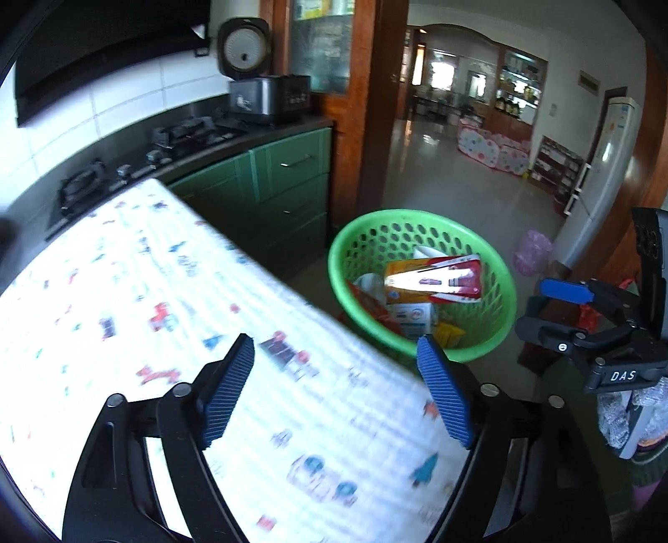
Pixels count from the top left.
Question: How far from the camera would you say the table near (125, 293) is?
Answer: approx. 24.0 centimetres

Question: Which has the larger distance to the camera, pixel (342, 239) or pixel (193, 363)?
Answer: pixel (342, 239)

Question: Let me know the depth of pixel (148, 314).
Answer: approx. 22.4 centimetres

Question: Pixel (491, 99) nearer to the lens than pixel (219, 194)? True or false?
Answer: false

